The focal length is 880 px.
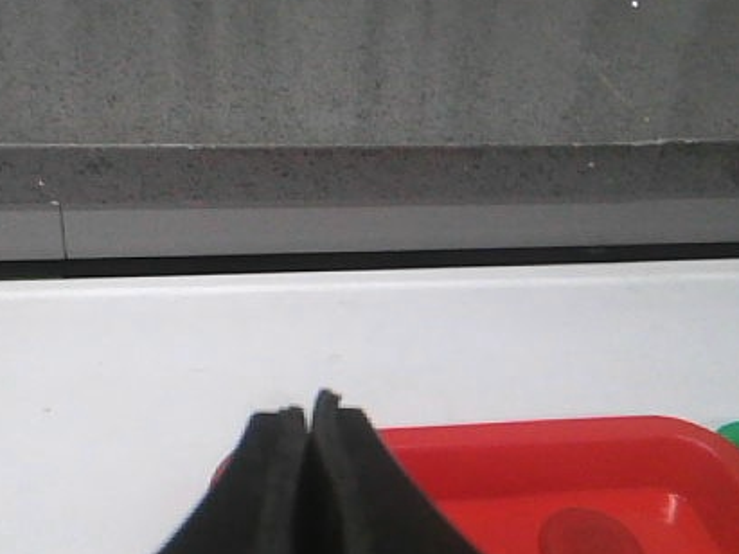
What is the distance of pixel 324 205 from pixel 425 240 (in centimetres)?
7.7

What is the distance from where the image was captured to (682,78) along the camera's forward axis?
25.92 inches

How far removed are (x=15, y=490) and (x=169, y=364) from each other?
113mm

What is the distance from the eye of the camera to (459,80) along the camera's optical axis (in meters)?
0.626

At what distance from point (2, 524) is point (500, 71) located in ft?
1.457

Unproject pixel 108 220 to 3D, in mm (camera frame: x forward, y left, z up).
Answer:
(545, 164, 36)

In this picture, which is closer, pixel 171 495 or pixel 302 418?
pixel 302 418

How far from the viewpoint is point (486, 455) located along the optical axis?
439 mm

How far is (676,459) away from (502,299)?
0.536 feet

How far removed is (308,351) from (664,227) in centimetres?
27.7

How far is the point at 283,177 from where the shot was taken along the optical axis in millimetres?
537

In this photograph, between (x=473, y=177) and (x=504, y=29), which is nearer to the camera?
(x=473, y=177)

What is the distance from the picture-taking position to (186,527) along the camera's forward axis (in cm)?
8.7

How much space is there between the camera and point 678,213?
2.064ft

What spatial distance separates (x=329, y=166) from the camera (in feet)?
1.769

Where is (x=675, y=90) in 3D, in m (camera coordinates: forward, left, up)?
(0.639, -0.214, 0.131)

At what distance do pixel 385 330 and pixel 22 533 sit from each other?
0.242 metres

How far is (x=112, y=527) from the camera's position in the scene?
410 millimetres

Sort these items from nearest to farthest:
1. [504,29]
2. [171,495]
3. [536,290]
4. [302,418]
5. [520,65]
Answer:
[302,418] < [171,495] < [536,290] < [520,65] < [504,29]

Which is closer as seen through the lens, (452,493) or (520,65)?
(452,493)

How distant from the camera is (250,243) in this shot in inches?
22.82

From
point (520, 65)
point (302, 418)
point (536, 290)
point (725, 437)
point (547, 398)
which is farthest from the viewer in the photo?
point (520, 65)

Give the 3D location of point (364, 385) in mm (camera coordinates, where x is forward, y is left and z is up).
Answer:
(508, 3, -63)
